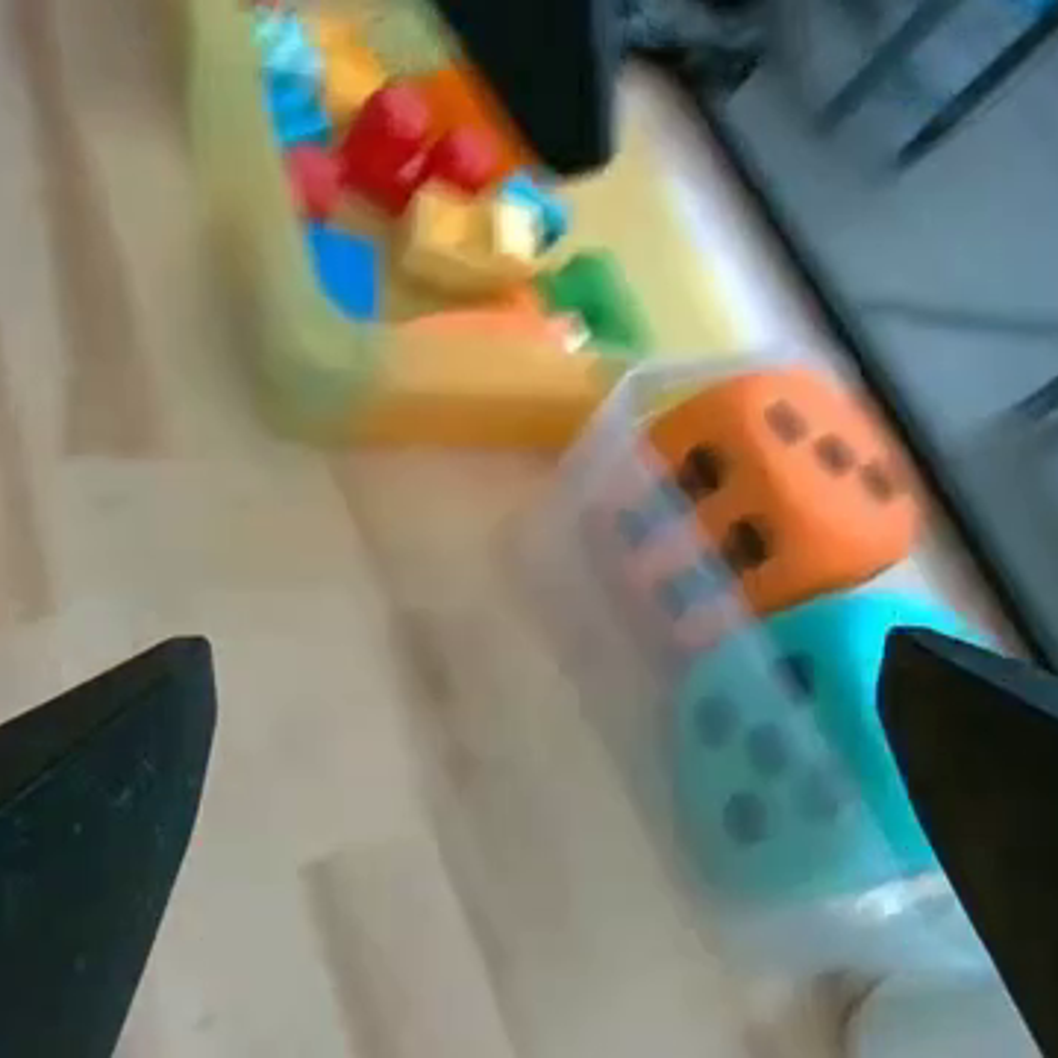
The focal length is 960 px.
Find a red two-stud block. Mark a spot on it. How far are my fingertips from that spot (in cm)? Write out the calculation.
Where the fingertips would meet: at (575, 687), depth ≈ 10.9 cm
Red two-stud block: at (389, 130), depth ≈ 37.9 cm
Ahead = object depth − fingertip depth = 37.9 − 10.9 = 27.0 cm
Right of the fingertips ≈ -4.8 cm
Down from the fingertips ≈ -17.5 cm
Straight-line distance = √(ahead² + right² + down²) = √(27.0² + (-4.8)² + (-17.5)²) = 32.5 cm
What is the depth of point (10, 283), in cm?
29.7
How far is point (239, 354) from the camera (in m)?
0.329
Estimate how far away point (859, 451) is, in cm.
33.8
